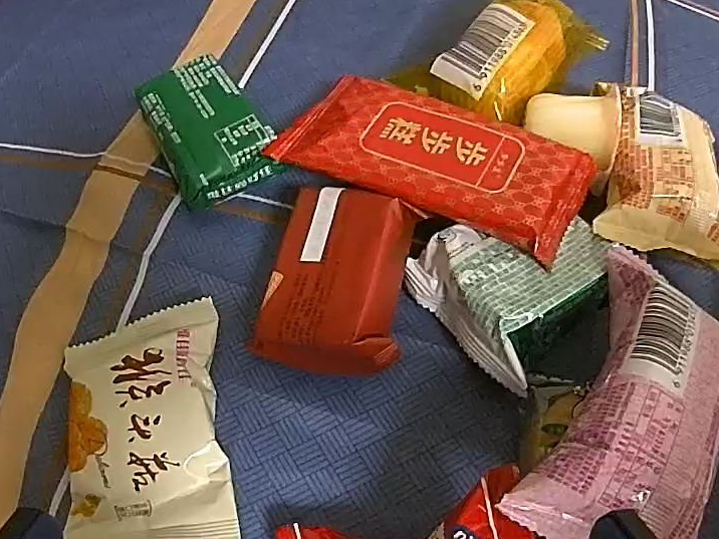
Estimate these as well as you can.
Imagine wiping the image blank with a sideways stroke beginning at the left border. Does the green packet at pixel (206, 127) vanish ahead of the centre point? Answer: yes
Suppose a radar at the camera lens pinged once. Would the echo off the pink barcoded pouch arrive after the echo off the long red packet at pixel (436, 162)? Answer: no
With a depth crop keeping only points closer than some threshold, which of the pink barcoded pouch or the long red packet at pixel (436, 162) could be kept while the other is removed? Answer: the pink barcoded pouch
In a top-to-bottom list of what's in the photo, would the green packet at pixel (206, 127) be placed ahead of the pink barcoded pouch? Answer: yes
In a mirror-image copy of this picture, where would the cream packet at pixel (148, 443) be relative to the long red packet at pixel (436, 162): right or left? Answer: right
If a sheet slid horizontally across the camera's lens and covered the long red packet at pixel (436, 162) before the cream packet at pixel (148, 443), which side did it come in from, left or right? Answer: right
